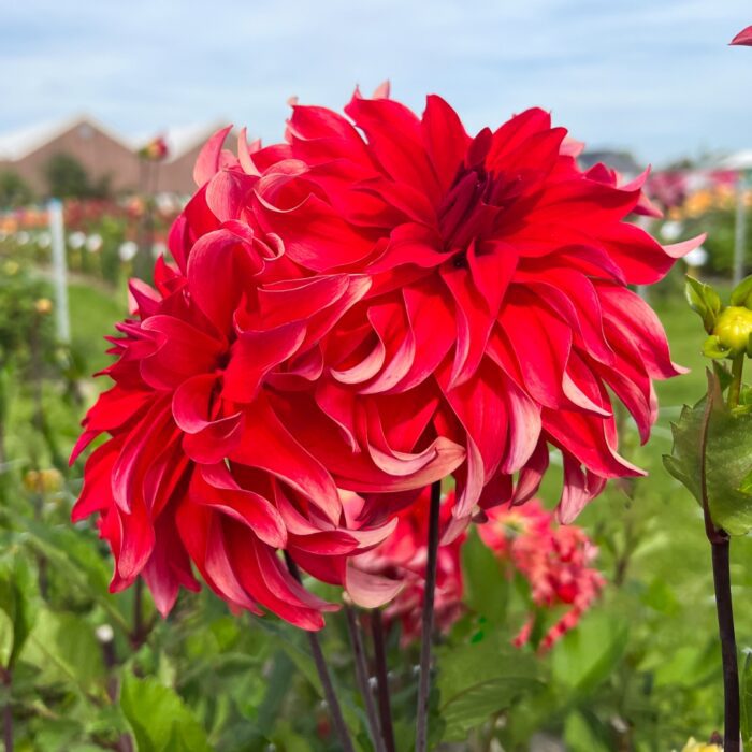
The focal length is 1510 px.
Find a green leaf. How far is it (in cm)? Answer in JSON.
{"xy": [480, 682], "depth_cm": 86.4}
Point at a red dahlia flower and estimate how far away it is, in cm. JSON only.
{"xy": [231, 421], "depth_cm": 63.4}
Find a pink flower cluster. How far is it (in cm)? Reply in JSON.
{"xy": [546, 563], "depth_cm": 113.7}
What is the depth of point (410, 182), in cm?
69.2
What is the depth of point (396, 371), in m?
0.636
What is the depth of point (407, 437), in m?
0.645
